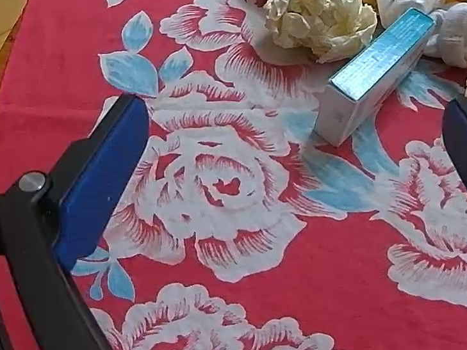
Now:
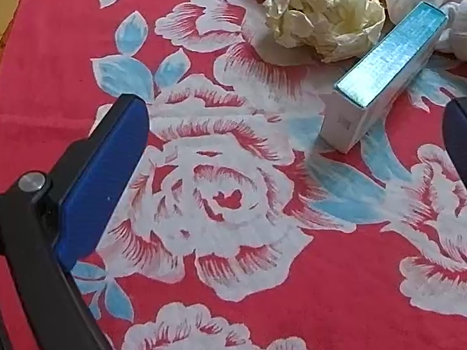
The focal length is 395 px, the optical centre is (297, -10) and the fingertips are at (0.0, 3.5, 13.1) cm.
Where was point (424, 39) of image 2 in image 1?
[412, 42]
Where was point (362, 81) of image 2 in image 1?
[354, 78]
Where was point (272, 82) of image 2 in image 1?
[270, 80]
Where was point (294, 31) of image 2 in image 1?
[292, 32]
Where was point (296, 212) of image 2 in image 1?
[291, 199]
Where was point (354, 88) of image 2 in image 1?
[346, 84]
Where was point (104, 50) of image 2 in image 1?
[110, 47]
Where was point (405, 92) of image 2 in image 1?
[394, 92]
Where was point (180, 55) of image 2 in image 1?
[183, 53]
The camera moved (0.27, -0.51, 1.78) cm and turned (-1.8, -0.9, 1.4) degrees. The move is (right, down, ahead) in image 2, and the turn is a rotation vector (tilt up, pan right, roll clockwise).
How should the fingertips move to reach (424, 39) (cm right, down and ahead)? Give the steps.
Match in image 1: (412, 42)
Lens distortion: too large to triangulate
Estimated depth ≈ 20.5 cm
Right of the camera ≈ 6.9 cm
Down from the camera ≈ 2.7 cm
From the fingertips = (right, down, depth) − fingertips = (6.9, 2.7, 20.5) − (0.0, 3.5, 13.1) = (6.9, -0.8, 7.4) cm
Between the fingers? no
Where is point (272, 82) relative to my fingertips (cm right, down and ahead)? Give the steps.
Match in image 1: (270, 80)
Lens distortion: small
Corrected for the turn = (270, 80) rotated by (1.8, 0.9, -1.4) degrees = (278, 68)
Parallax in y = 68 − 82 = -14 px
Pixels from centre = 68 − (-10) = 78 px
Depth = (focal length × move down − pixels from centre × move ahead) / parallax = (395 × (-0.51) − 78 × 1.78) / (-14) = (-201.45 − 138.84) / (-14) = -340.29 / (-14) = 24.3 cm
Right of the camera ≈ -1.6 cm
Down from the camera ≈ 5.8 cm
From the fingertips = (right, down, depth) − fingertips = (-1.6, 5.8, 24.3) − (0.0, 3.5, 13.1) = (-1.6, 2.3, 11.2) cm
Between the fingers? no
